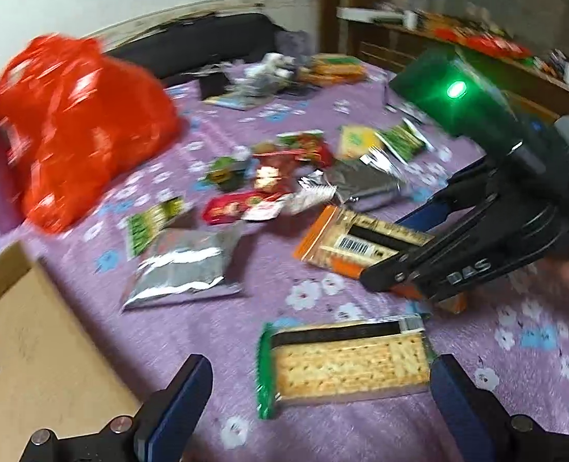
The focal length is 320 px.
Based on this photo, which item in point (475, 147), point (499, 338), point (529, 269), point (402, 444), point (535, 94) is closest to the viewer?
point (402, 444)

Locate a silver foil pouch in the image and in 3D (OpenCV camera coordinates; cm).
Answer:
[187,269], at (-7.1, 2.6, 22.1)

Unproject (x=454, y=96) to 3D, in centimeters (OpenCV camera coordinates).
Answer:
(6.7, -5.7, 10.8)

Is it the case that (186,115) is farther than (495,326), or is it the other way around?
(186,115)

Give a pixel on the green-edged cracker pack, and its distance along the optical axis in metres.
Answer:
(344, 360), 0.162 metres

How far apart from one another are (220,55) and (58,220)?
140.2cm

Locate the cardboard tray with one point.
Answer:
(14, 373)

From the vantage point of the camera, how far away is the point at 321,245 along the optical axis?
229 millimetres

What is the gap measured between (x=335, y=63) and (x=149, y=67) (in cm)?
113.3

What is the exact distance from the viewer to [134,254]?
25.3 centimetres

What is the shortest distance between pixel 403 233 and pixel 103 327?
0.24m

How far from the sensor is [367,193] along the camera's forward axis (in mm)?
285

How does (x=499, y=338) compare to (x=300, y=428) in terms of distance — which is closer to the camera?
(x=300, y=428)

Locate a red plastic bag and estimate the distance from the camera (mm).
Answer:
(75, 123), 296 mm

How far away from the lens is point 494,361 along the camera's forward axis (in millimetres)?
161

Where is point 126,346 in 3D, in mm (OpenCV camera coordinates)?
(-116, 78, 197)

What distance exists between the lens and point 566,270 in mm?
129

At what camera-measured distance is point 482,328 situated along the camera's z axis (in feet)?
0.60

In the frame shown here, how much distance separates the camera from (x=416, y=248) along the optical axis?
16.1cm

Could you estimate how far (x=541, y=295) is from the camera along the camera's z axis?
194mm

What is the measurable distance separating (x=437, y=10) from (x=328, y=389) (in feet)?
5.23
